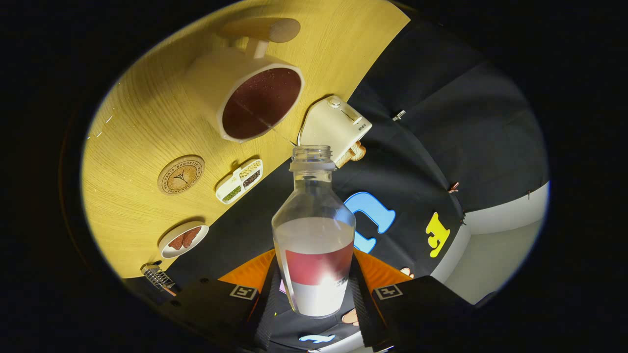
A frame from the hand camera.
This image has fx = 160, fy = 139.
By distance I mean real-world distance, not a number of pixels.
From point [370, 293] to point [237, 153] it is 344 mm.
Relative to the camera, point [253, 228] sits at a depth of 626 mm.
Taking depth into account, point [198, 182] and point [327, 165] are 266 mm apart.
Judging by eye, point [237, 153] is 306 mm from the camera.
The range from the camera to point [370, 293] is 68 mm.
